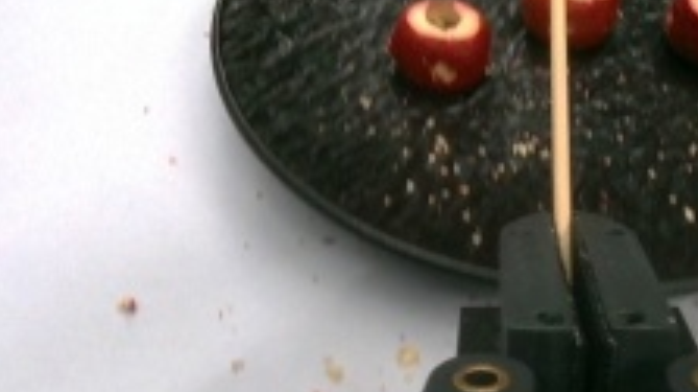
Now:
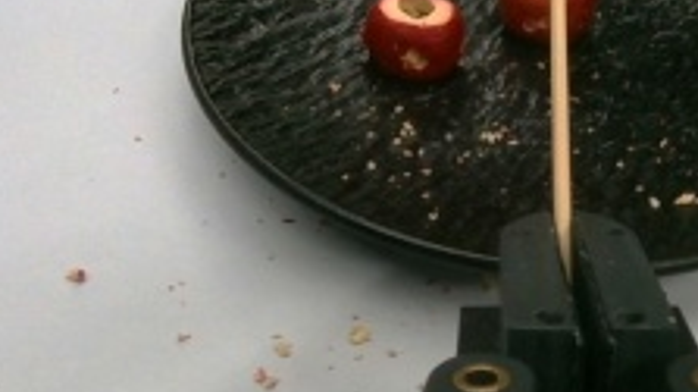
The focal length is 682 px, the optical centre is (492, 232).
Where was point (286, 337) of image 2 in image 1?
[337, 360]
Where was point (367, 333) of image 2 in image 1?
[415, 355]
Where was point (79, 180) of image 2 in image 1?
[119, 206]
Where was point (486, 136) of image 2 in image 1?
[518, 148]
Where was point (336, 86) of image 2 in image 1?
[367, 101]
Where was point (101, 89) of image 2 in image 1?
[131, 109]
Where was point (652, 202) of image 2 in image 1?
[687, 213]
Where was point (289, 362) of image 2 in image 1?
[342, 385]
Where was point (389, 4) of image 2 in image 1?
[416, 16]
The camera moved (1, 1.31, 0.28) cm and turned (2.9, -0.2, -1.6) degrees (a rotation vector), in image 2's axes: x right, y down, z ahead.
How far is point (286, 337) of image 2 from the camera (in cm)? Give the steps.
In image 1: (337, 360)
Lens distortion: small
Without the rotation = (337, 360) rotated by (-2.9, 0.2, 1.6) degrees = (334, 392)
Parallax in y = 392 - 337 = 55 px
Pixels from centre = 392 - 232 = 160 px
Depth = (focal length * move down - pixels from centre * move ahead) / parallax = (682 * 1.31 - 160 * 0.28) / 55 = (893.42 - 44.8) / 55 = 848.62 / 55 = 15.4 cm
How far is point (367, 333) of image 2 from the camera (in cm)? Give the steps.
In image 1: (415, 355)
Lens distortion: small
Without the rotation = (415, 355) rotated by (-2.9, 0.2, 1.6) degrees = (413, 389)
Parallax in y = 389 - 333 = 56 px
Pixels from centre = 389 - 232 = 157 px
Depth = (focal length * move down - pixels from centre * move ahead) / parallax = (682 * 1.31 - 157 * 0.28) / 56 = (893.42 - 43.96) / 56 = 849.46 / 56 = 15.2 cm
